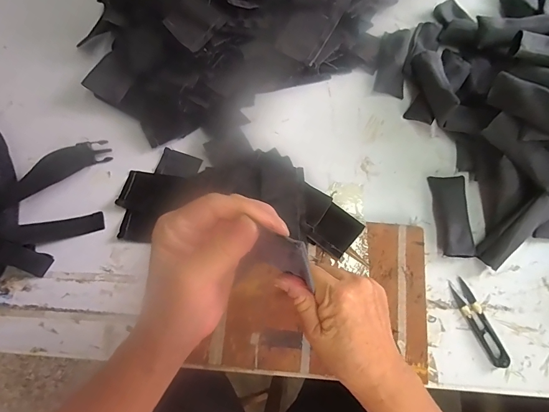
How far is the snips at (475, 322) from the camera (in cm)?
40.7
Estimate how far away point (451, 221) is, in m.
0.429
